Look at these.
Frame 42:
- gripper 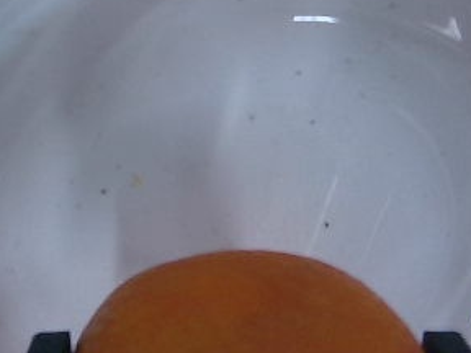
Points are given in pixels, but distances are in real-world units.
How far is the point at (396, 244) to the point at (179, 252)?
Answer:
54mm.
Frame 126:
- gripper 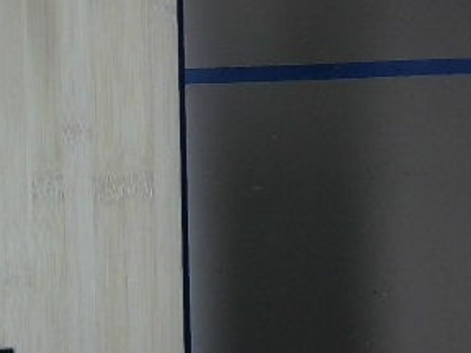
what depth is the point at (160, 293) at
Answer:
492mm.
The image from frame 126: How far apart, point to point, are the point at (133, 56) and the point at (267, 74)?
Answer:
86mm.
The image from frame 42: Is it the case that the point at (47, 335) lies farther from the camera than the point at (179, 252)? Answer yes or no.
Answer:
No.
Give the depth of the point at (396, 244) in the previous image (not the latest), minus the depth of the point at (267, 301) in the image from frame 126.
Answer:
-317mm.
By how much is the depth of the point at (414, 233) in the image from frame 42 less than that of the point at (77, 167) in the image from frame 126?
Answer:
276mm.
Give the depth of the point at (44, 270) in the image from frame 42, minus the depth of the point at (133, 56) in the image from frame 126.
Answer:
-282mm.
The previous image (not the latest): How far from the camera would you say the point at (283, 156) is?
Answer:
175mm.
